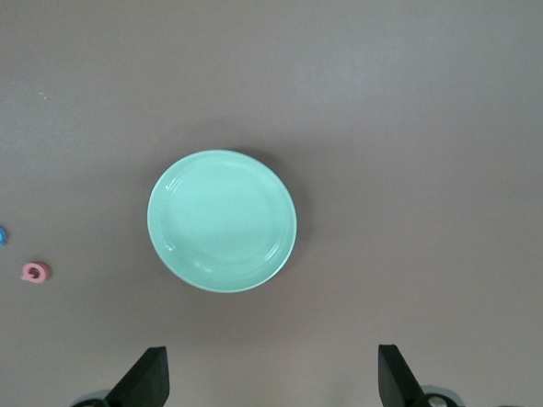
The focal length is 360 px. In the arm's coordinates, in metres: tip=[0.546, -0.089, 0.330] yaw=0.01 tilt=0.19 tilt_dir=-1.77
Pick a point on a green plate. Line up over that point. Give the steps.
Green plate: pixel (222, 216)
Going straight down, the gripper lands at: (295, 193)
Gap right in the picture ≈ -0.101 m
Gap up in the picture ≈ -0.032 m
Picture right, in the arm's axes = (cos(yaw), sin(yaw)) = (cos(0.01), sin(0.01)) = (1.000, 0.010)
Picture up, in the arm's axes = (-sin(yaw), cos(yaw)) = (-0.010, 1.000)
Move = gap right × picture right + gap up × picture up = -0.101 × (1.000, 0.010) + (-0.032) × (-0.010, 1.000) = (-0.101, -0.033) m
Goal = tip + move = (0.546, -0.089) + (-0.101, -0.033) = (0.445, -0.122) m
Distance to move = √((-0.101)² + (-0.033)²) = 0.106 m
Lined up before moving (within 0.02 m)? 0.106 ≥ 0.02, so no
